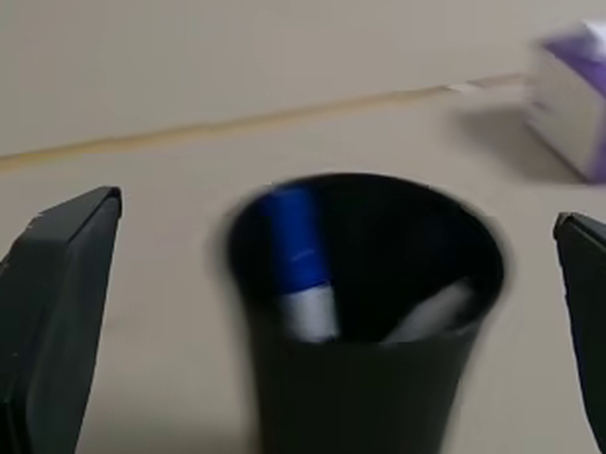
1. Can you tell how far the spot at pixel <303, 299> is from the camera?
242 millimetres
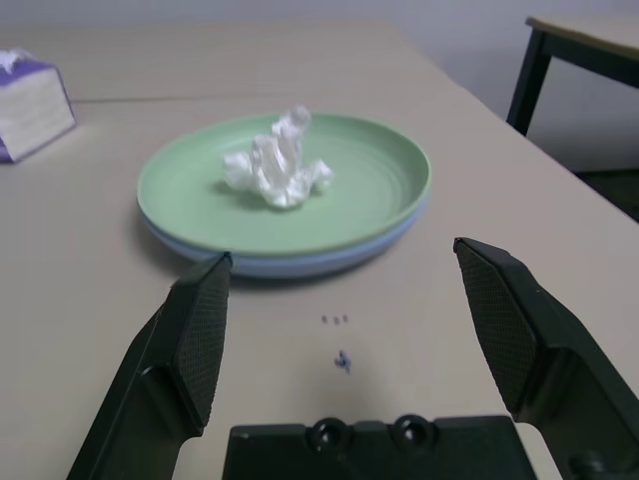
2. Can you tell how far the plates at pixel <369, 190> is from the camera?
292 millimetres
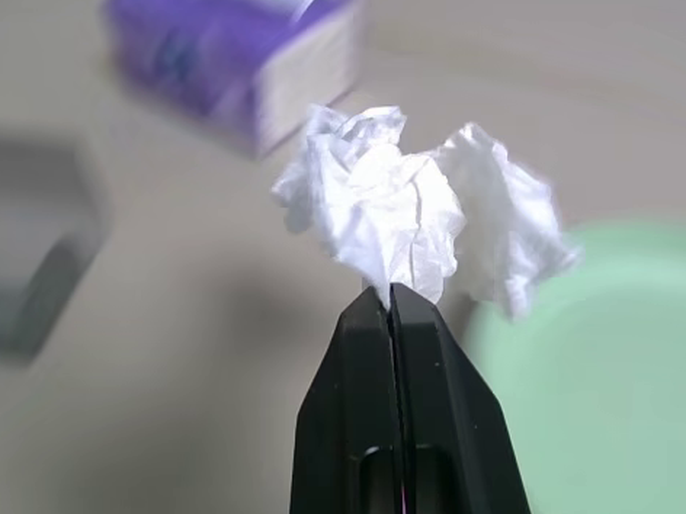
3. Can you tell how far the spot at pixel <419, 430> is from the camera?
85 millimetres
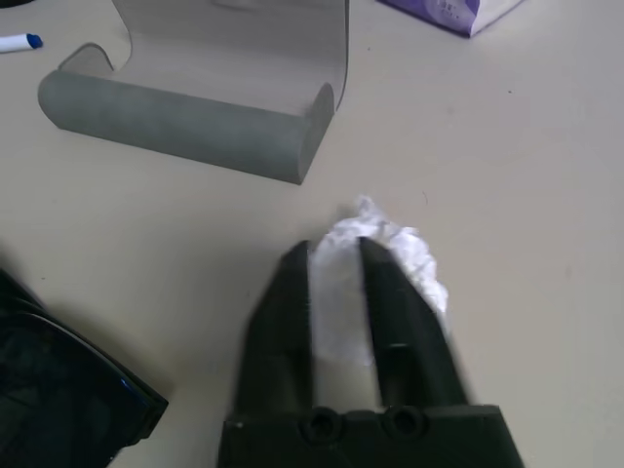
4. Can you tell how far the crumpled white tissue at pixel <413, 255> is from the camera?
138 millimetres
